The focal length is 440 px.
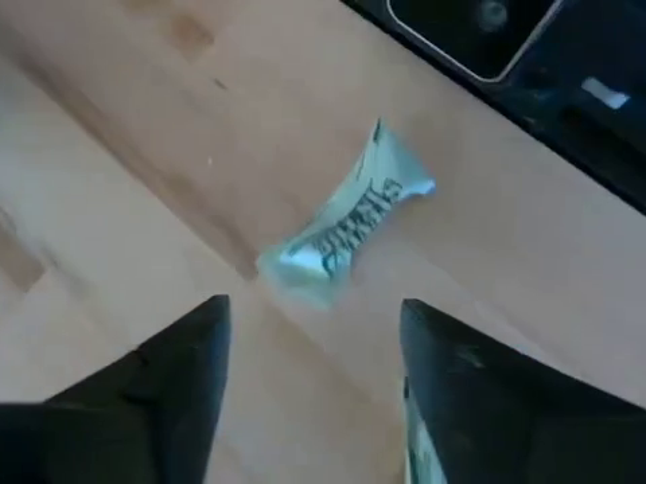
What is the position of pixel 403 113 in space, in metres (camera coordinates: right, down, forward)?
(0.027, -0.043, 0.150)

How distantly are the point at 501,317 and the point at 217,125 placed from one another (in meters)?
0.11

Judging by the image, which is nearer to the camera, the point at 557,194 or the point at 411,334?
the point at 411,334

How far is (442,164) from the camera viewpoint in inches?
5.76

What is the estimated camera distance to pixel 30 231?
148 millimetres

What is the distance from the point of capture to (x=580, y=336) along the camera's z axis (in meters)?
0.14

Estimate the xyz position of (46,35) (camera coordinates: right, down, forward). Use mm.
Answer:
(-109, -82, 162)

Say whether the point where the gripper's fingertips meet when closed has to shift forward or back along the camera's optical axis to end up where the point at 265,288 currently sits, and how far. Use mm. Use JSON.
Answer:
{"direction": "forward", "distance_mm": 31}

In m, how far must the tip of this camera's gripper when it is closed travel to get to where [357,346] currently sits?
0.03

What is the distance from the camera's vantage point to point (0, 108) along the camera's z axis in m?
0.16

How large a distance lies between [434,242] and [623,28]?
0.09m

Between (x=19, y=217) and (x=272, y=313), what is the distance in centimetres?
10.0

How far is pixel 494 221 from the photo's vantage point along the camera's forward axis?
0.14 m

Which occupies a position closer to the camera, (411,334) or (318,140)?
(411,334)

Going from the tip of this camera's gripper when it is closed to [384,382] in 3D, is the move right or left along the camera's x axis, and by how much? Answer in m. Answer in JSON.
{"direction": "right", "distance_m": 0.019}

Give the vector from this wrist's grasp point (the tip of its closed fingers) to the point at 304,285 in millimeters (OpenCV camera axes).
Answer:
(-6, -6, 30)

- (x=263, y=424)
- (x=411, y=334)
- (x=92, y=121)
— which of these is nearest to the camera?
(x=411, y=334)

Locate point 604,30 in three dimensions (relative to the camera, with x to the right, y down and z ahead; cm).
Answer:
(8.9, -6.8, 14.7)

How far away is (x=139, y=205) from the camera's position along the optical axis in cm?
14.7

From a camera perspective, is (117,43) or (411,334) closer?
(411,334)

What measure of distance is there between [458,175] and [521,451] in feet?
0.31

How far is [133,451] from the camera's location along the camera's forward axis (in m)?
0.05

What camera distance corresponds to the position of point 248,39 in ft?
0.52

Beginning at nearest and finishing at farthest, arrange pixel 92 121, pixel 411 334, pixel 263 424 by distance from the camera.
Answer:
pixel 411 334, pixel 263 424, pixel 92 121

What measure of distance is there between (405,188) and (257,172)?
49 millimetres

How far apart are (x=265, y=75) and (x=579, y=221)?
0.11 metres

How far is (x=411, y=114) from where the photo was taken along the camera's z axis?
150mm
